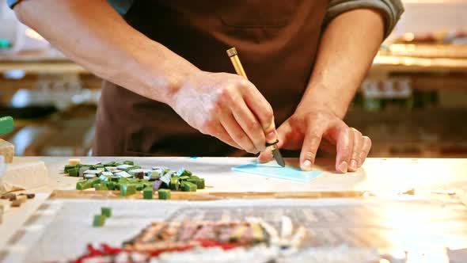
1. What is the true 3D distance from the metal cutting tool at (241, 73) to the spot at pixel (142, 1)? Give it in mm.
~220 mm.
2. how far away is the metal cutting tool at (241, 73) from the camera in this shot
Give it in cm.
~94.7 cm.
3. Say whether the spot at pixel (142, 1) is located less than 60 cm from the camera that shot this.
No.
